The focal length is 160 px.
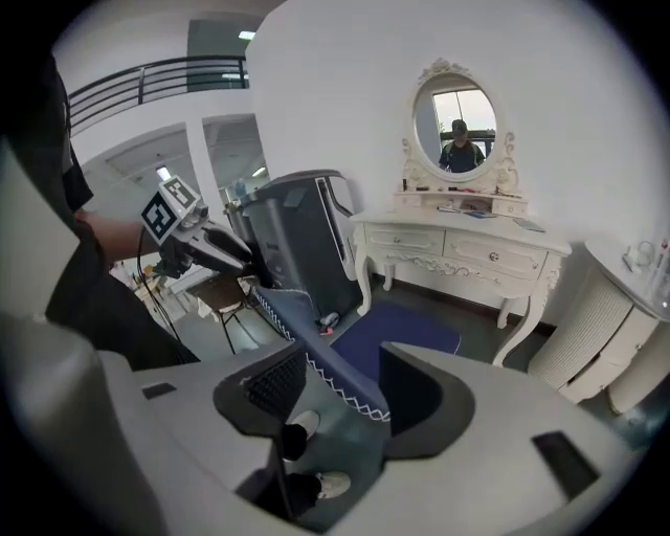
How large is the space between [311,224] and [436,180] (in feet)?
2.52

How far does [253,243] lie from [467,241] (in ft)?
4.68

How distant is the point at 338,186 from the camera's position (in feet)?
3.18

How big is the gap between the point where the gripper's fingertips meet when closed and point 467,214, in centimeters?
83.0

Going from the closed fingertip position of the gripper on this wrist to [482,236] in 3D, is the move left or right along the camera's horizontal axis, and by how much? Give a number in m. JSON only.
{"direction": "right", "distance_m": 0.517}

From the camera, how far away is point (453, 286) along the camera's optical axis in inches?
40.70

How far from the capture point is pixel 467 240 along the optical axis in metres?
0.50

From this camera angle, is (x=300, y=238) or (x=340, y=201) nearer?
(x=300, y=238)

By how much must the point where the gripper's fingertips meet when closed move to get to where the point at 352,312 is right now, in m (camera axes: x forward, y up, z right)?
(1.114, -0.306, 0.108)

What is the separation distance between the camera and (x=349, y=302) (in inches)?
47.77

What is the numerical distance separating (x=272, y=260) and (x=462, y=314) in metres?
1.40

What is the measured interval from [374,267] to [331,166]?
977 millimetres

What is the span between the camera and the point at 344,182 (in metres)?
1.03

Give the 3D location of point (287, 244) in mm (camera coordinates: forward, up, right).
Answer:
(828, 122, -282)

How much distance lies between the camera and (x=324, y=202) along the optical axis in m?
0.89

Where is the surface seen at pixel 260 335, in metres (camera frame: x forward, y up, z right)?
(1.189, -0.575, -0.666)

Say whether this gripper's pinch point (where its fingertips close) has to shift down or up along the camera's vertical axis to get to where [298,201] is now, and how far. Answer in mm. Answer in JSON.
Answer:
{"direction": "up", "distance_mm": 386}

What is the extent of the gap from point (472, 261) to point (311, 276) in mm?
827

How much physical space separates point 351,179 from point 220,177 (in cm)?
388.9

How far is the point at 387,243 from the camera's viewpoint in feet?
2.46

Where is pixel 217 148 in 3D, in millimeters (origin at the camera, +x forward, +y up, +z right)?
(2526, 2676, -2747)

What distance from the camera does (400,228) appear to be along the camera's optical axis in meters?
0.68

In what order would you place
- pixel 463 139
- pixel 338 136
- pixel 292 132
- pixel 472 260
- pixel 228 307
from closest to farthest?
1. pixel 472 260
2. pixel 463 139
3. pixel 228 307
4. pixel 338 136
5. pixel 292 132

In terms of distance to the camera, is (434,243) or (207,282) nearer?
(434,243)

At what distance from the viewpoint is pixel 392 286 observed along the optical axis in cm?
142.6

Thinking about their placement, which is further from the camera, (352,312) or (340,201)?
(352,312)

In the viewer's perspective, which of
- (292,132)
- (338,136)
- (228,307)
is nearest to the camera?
(228,307)
